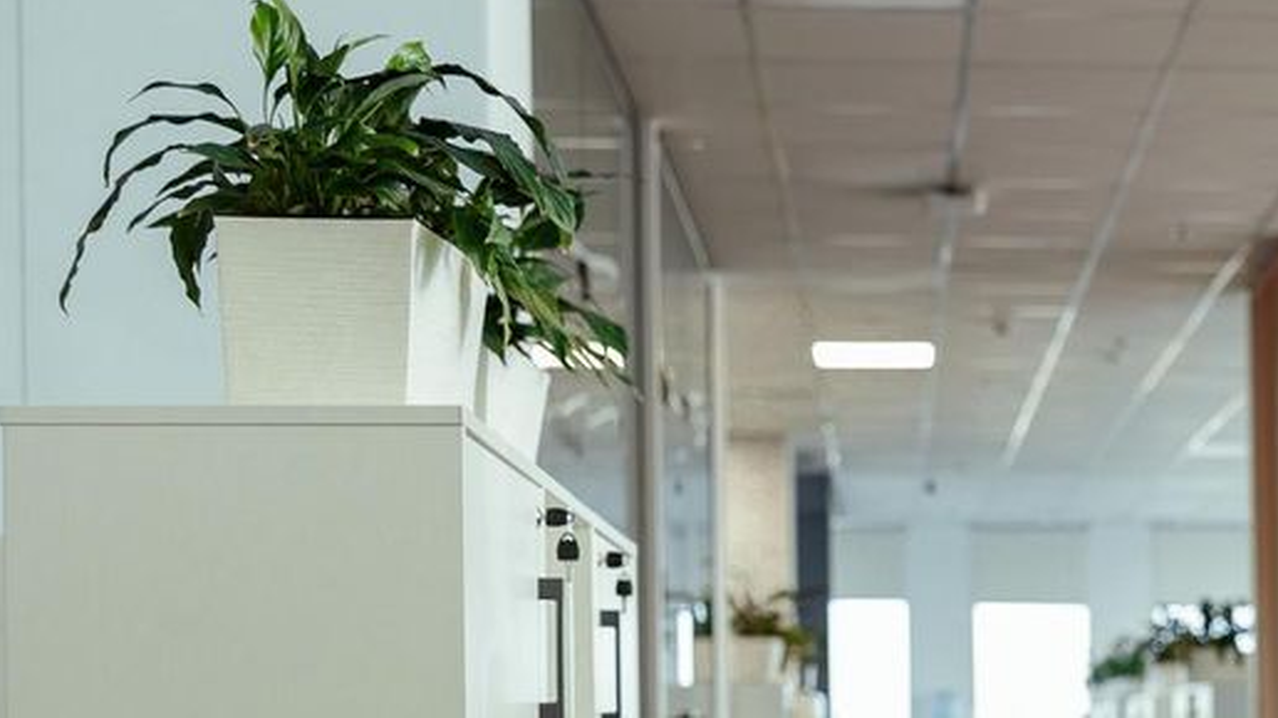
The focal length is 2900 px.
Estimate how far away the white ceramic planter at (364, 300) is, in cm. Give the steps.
Edges: (213, 308), (479, 308)
Real span ≈ 24.6 cm
Apparent span = 479 − 213 = 266 px
Distance = focal length × real span ÷ apparent span = 2900 × 24.6 ÷ 266 = 268.2 cm
